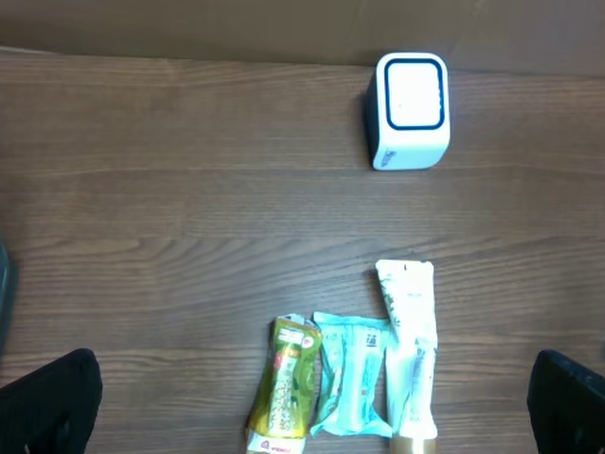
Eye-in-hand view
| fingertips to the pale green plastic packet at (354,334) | 36.2 cm |
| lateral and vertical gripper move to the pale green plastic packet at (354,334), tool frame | right by 5.1 cm, then down by 22.7 cm |
